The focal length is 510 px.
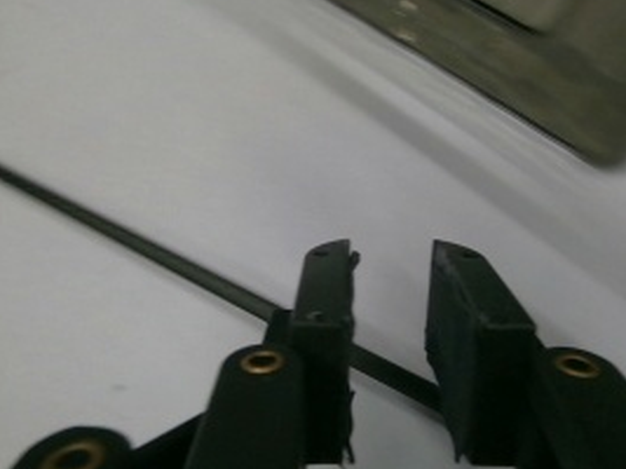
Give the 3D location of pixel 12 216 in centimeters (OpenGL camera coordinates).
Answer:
(-9.2, 0.5, -16.1)

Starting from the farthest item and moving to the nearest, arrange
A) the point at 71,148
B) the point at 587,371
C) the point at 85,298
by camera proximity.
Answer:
the point at 71,148, the point at 85,298, the point at 587,371

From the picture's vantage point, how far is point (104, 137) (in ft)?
0.559

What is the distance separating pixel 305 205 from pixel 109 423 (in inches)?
3.08

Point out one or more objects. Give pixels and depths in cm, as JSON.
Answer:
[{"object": "chopstick", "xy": [78, 214], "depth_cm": 15.9}]

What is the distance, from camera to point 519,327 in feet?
0.222

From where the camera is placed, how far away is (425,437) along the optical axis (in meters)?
0.120

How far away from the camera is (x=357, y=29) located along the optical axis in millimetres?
179

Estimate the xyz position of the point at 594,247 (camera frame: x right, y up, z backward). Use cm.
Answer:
(7.7, -0.4, -13.6)

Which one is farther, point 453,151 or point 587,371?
point 453,151

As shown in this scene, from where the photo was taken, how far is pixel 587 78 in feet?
0.420

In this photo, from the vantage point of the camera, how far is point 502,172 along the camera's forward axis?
14.9cm

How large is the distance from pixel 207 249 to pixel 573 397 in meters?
0.110

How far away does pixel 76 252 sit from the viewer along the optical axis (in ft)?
0.503

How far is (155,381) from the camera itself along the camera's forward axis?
0.134 m

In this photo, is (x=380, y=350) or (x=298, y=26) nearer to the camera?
(x=380, y=350)

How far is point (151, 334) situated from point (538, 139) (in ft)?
0.415

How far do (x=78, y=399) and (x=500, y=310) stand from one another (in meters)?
0.113
